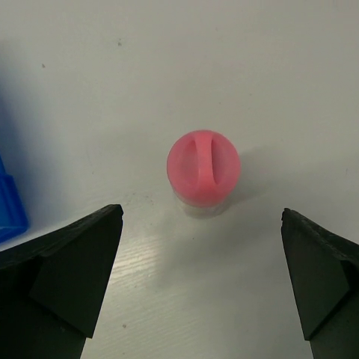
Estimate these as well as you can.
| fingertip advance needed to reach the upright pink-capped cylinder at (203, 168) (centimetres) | 2 |
